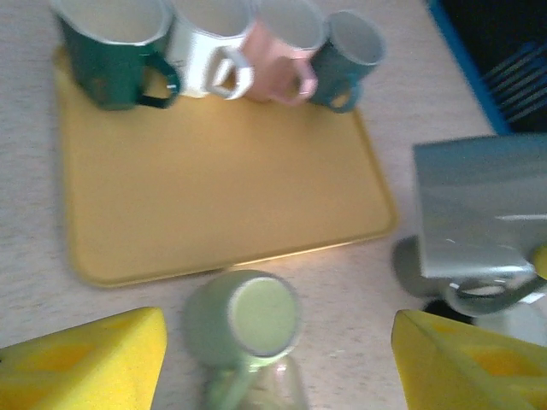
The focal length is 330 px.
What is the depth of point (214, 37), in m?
0.29
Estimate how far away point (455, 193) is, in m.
0.17
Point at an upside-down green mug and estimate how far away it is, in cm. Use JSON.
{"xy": [249, 325], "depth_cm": 22.6}
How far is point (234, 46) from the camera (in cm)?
30.9
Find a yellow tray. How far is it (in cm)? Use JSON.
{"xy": [214, 189], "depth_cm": 36.1}
